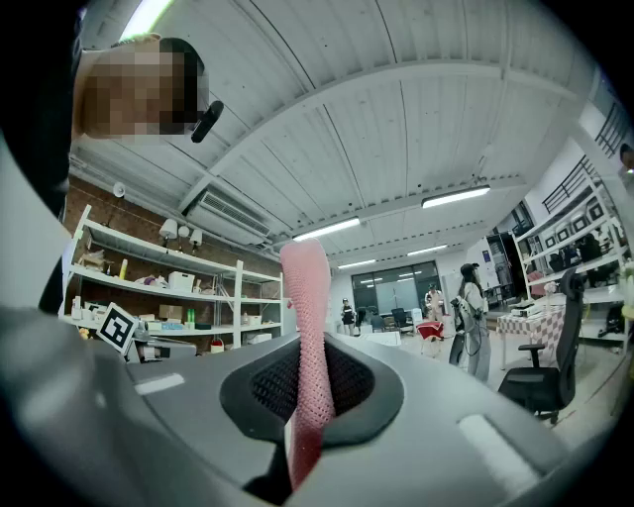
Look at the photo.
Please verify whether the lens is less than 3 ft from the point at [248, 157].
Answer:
No.
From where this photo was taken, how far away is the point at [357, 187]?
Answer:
~6.7 ft.
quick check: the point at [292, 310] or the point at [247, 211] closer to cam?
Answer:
The point at [247, 211].
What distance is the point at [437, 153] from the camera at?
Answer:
~4.5 ft.
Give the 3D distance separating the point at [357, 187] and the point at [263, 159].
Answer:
~4.4 ft.
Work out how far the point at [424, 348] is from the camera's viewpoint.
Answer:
~8.9 ft.
